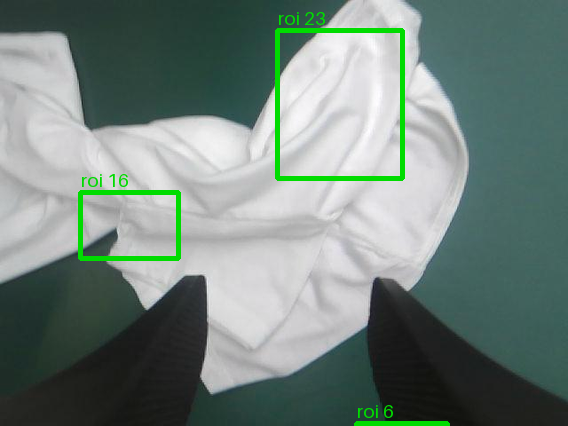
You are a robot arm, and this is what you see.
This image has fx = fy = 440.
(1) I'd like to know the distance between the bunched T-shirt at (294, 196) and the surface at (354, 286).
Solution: 91 millimetres
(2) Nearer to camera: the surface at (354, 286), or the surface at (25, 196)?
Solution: The surface at (354, 286)
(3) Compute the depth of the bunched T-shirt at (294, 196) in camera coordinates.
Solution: 384 millimetres
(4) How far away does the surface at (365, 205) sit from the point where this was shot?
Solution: 375 millimetres
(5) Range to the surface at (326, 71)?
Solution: 410 millimetres
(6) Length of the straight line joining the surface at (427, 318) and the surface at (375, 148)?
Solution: 300 millimetres
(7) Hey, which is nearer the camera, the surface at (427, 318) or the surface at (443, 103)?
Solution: The surface at (427, 318)
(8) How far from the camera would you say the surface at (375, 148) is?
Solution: 385 millimetres
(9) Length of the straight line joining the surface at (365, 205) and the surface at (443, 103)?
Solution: 111 millimetres
